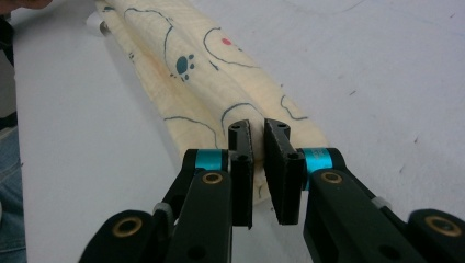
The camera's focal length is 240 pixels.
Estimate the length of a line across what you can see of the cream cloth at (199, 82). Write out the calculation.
Physical size ≈ 8.0 cm
Opposite edges: (162, 117), (238, 47)
Size in pixels = √((238 - 162)² + (117 - 47)²) = 103 px
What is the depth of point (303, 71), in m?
0.164
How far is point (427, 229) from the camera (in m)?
0.050
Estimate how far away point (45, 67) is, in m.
0.263
